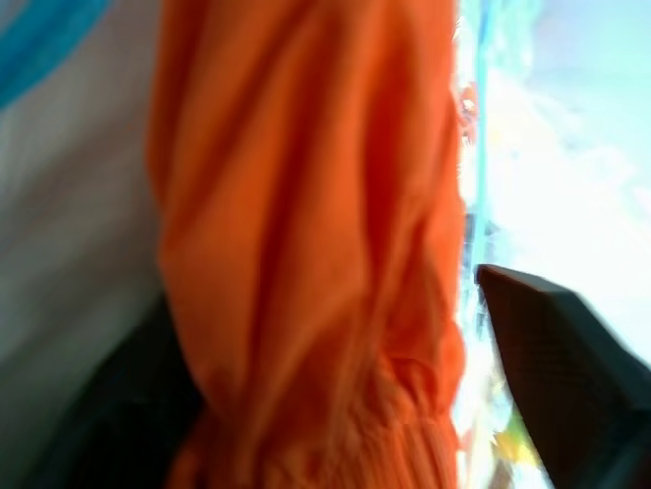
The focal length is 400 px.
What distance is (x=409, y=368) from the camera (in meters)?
0.10

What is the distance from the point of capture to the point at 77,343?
0.07m

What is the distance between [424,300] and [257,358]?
0.05 metres

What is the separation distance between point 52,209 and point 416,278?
7.5 centimetres

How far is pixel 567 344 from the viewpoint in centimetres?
6.8

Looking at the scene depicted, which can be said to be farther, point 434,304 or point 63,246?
point 434,304

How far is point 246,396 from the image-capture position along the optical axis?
0.222 ft

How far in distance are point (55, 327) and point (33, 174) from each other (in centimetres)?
2.6

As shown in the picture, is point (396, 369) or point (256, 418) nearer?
point (256, 418)

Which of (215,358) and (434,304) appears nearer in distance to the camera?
(215,358)

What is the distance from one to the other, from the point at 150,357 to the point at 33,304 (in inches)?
0.91

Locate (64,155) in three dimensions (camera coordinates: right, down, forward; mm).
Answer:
(-44, -15, 69)

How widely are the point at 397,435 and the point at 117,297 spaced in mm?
64

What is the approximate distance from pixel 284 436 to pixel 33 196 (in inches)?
2.32

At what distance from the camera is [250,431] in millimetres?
67

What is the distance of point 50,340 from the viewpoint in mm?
68

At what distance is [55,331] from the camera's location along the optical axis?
2.67 inches

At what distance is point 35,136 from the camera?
66 millimetres

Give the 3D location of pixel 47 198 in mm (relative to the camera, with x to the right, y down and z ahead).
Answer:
(-46, -7, 68)

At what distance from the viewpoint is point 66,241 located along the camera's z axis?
6.9cm

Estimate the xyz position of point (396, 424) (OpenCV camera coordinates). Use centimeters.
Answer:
(1.7, 4.0, 8.8)
